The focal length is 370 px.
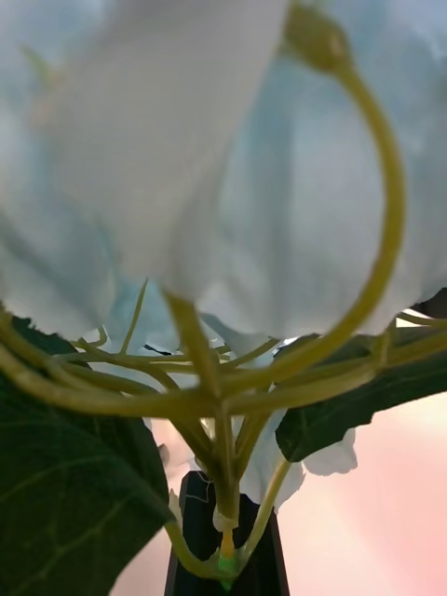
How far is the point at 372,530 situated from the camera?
403mm

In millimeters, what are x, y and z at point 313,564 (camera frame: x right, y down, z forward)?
(102, 288, 392)

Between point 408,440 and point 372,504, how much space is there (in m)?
0.111

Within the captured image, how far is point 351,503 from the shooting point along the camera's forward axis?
0.440 m

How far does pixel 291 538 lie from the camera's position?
1.395ft

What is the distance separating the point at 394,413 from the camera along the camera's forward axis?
0.545 metres

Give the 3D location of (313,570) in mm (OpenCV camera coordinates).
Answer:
(101, 290, 386)

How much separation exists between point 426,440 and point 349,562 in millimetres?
192

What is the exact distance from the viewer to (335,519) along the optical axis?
1.408ft

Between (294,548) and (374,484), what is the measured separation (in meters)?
0.126

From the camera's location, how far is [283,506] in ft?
1.533

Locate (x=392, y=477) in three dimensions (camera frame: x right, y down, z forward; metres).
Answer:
(0.217, 0.222, 0.452)

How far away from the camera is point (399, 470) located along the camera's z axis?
0.456 metres

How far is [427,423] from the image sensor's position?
1.664 feet

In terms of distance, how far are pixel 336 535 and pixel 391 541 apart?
5.7 centimetres

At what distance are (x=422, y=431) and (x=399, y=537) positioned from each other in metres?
0.159

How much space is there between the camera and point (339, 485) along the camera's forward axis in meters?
0.467
